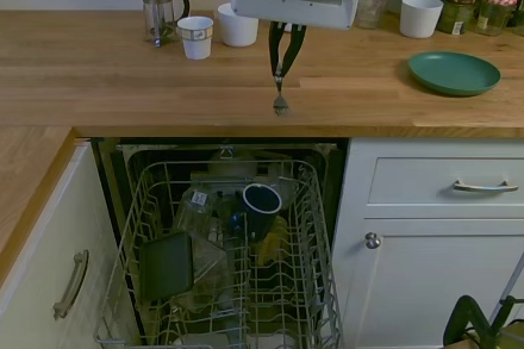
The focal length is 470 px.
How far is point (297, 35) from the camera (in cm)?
77.9
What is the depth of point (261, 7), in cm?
73.9
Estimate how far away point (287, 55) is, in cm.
80.1
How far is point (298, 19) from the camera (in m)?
0.76
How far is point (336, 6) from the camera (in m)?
0.75
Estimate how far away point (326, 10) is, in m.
0.75
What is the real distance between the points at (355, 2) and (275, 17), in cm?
12.7
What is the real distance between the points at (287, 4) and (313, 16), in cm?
4.8
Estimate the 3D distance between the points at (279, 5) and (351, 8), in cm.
11.6
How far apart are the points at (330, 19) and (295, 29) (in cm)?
5.7
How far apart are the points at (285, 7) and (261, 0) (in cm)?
4.0
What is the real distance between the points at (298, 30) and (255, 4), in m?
0.09
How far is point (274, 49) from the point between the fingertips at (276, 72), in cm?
4.9
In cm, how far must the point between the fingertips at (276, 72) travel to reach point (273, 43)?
6.0
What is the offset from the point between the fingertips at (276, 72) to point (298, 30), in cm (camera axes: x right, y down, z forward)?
3.1, -5.6, -5.6
